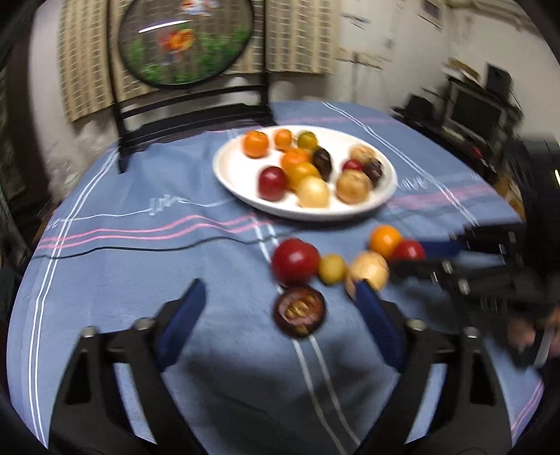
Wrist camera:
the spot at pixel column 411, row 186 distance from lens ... 29.6 cm.
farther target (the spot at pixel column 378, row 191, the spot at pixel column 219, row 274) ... The spot at pixel column 378, row 191.
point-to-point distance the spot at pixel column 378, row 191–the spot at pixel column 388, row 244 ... 9.9 cm.
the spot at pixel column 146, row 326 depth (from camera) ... 6.2 cm.
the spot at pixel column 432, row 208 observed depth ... 25.6 cm.
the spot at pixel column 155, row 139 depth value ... 43.2 cm.
